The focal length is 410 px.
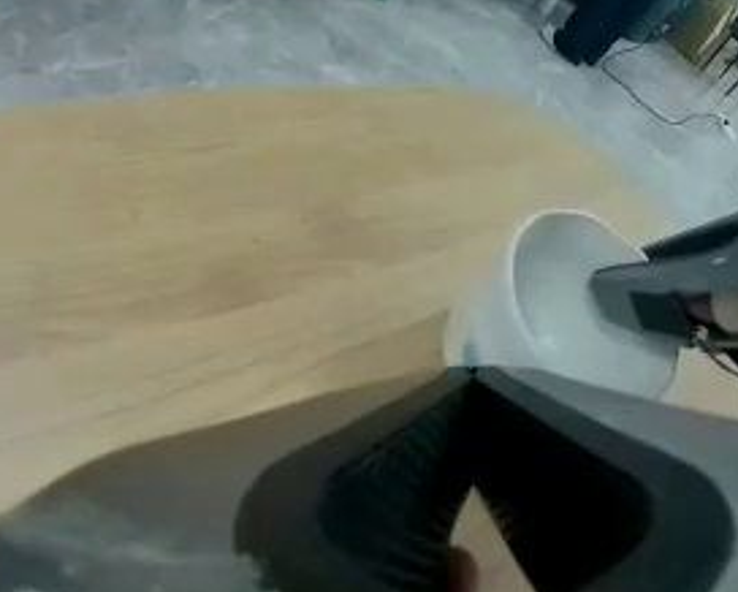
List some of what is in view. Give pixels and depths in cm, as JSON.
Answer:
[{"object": "bowl", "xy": [554, 278], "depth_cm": 18.1}]

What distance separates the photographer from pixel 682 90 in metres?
1.691

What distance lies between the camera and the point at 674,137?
1.373 m

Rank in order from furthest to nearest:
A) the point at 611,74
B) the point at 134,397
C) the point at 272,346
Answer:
the point at 611,74
the point at 272,346
the point at 134,397

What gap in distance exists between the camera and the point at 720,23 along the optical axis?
1749 mm

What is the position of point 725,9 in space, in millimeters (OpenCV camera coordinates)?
(2486, -1857, 1672)

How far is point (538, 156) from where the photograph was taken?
33.9cm

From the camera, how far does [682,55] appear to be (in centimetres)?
209.4

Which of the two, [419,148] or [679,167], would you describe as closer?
[419,148]

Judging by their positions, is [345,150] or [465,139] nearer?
[345,150]

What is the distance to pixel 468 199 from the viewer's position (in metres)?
0.290

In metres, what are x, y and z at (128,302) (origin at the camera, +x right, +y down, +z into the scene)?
(-0.118, 0.008, 0.202)

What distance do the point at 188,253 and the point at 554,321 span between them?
189mm

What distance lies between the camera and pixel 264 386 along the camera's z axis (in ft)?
0.676

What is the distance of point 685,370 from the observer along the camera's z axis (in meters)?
0.275

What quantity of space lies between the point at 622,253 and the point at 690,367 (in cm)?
18.6

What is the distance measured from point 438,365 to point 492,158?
18.5cm

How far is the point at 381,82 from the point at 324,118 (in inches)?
32.84
